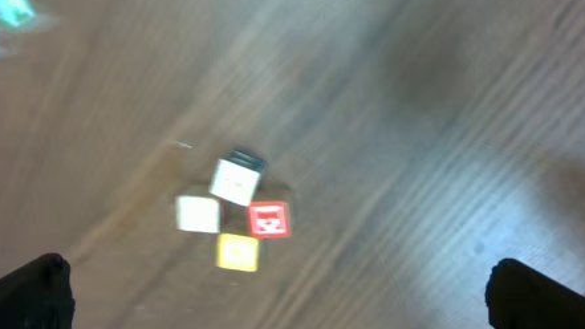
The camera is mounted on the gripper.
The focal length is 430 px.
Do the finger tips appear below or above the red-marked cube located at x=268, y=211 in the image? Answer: below
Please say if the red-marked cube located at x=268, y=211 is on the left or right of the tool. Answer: left
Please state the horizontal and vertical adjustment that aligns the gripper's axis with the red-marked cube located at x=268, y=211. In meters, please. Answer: 0.017 m left; 0.128 m down
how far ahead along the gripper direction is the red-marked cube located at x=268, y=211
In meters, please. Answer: 0.199 m
